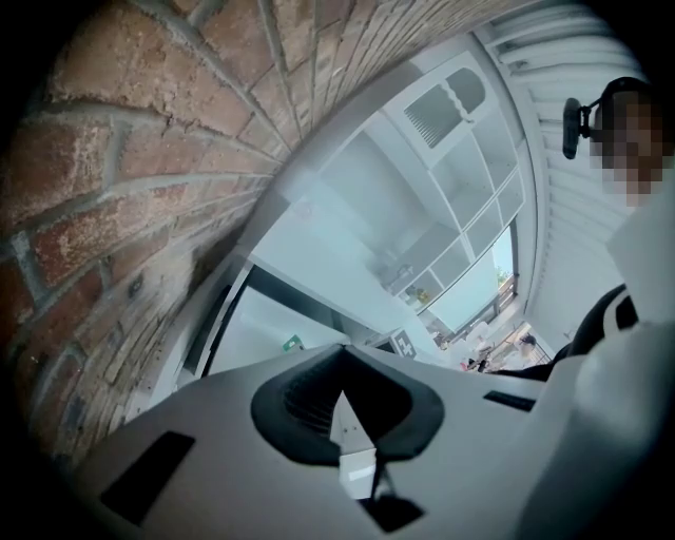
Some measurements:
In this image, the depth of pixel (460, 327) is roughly 101.6 inches.
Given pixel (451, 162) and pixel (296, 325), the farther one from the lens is pixel (451, 162).
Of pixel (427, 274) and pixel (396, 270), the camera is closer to pixel (396, 270).
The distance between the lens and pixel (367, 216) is 36.6 inches.
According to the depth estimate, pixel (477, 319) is 99.4 inches from the camera.
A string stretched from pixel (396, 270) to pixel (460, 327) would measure 113.9 inches.
